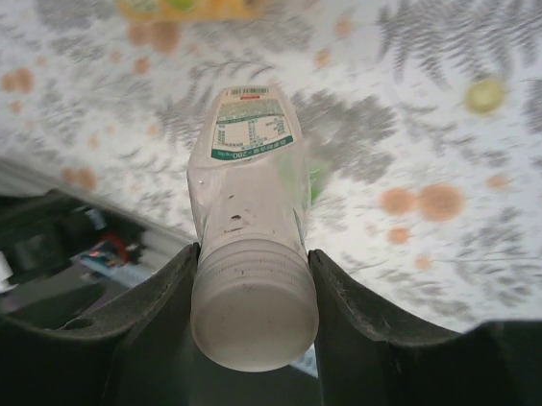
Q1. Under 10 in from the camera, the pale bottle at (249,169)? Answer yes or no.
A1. Yes

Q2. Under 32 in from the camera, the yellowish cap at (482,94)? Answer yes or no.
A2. Yes

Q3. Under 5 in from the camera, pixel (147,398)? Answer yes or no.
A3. Yes

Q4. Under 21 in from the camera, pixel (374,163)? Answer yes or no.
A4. Yes

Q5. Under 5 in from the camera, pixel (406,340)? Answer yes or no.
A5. Yes

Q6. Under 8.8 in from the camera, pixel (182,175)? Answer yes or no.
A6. No

